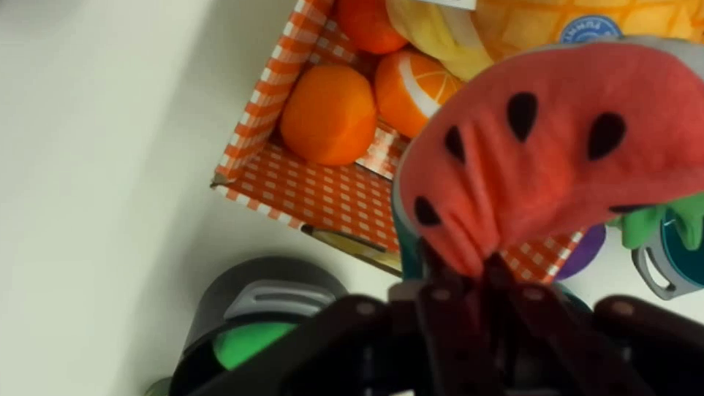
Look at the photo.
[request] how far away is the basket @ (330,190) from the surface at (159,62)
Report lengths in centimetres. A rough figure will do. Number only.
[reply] 13
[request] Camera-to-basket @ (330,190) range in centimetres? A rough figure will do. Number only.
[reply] 28
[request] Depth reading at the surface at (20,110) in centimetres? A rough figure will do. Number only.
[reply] 31
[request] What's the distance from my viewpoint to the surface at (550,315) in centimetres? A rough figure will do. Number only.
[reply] 12
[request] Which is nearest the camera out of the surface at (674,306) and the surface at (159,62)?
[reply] surface at (159,62)
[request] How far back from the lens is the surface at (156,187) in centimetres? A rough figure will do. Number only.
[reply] 34
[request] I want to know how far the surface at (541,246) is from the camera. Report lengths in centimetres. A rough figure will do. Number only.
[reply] 29
